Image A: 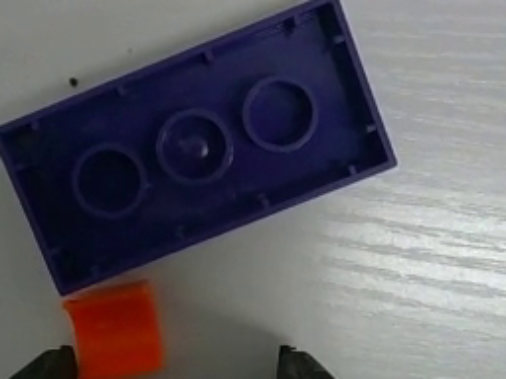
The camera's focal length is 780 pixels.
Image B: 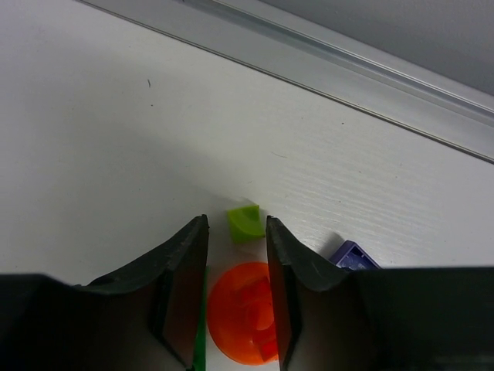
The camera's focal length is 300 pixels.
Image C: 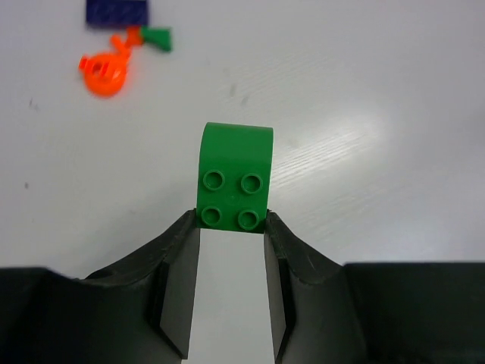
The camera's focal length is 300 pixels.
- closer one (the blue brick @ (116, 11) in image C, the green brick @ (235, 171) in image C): the green brick
